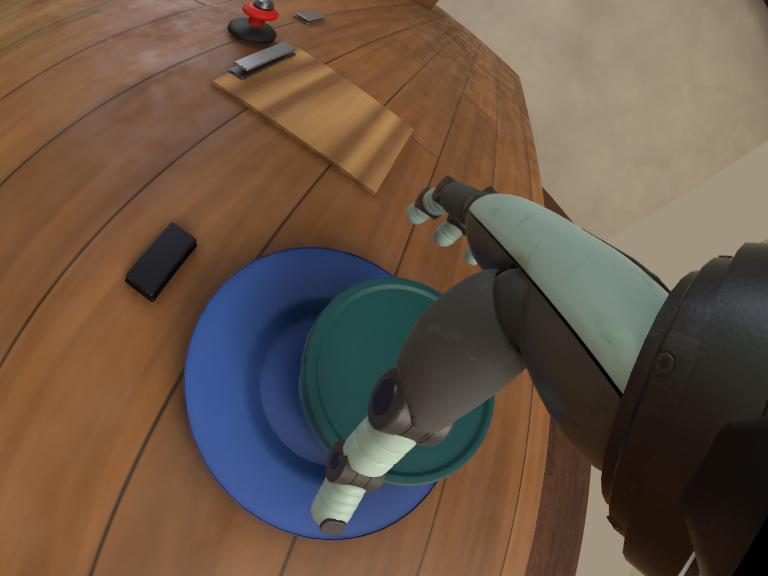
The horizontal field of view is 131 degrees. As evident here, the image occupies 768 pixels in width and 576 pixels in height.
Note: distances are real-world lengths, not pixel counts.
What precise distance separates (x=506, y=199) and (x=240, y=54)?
1.193 ft

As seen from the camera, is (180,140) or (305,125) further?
(305,125)

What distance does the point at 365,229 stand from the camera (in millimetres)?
285

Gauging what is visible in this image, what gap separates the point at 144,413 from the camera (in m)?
0.139

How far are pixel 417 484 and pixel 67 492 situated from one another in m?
0.186

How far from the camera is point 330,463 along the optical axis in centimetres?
10.8

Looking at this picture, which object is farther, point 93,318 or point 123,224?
point 123,224

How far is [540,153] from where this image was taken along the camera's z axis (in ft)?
8.755

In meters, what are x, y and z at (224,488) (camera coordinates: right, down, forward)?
(-0.080, 0.100, 0.133)

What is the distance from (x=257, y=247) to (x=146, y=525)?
190mm

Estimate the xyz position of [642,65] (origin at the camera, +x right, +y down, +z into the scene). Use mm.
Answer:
(2076, -1787, 1687)

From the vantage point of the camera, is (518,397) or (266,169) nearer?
(266,169)

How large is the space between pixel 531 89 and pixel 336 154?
9.160ft

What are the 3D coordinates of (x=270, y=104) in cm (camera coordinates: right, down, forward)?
(-10.9, -17.6, 27.5)

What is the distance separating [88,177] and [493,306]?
258 mm

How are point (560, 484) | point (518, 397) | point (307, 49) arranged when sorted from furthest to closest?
1. point (560, 484)
2. point (307, 49)
3. point (518, 397)

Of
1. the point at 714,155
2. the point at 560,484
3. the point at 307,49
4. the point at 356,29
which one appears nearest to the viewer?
the point at 307,49

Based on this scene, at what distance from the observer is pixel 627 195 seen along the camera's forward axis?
2601mm

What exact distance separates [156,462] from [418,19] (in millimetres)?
1125

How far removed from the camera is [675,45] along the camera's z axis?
1.409 metres

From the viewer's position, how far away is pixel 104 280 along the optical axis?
0.492 feet

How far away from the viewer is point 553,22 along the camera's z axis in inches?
69.23

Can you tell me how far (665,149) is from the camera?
2.097 m
